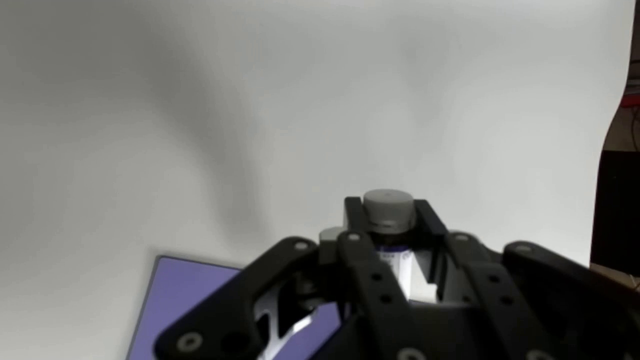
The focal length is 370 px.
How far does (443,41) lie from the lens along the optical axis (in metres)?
0.26

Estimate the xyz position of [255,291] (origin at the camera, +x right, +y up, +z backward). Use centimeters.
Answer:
(-1.8, -2.9, -9.8)

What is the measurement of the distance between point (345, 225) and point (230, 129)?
4.03 inches

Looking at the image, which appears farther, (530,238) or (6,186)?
(530,238)

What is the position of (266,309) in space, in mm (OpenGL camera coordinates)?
(-15, -34, -96)

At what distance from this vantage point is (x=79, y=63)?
0.19 m

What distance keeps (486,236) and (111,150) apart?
10.85 inches

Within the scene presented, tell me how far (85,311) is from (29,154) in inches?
3.49

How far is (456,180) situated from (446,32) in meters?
0.11

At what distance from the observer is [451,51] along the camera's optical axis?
26.8 cm

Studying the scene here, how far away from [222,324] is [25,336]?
176mm

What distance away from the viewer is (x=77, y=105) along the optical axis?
0.19m

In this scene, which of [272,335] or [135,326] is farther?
[135,326]

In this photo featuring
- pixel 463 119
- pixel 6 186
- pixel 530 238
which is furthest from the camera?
pixel 530 238

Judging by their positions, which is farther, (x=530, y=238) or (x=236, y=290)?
(x=530, y=238)

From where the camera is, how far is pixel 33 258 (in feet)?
0.62

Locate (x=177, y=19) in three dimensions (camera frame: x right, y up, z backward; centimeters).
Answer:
(-7.9, 8.9, -20.2)

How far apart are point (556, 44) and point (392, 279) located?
30.6 centimetres

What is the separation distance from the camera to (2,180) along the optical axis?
0.596 feet

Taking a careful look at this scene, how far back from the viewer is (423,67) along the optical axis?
10.28 inches

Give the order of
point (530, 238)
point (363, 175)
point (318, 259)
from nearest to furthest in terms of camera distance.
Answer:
point (318, 259) → point (363, 175) → point (530, 238)

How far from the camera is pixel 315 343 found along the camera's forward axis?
0.26 meters

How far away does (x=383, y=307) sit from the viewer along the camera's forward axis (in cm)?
8.6
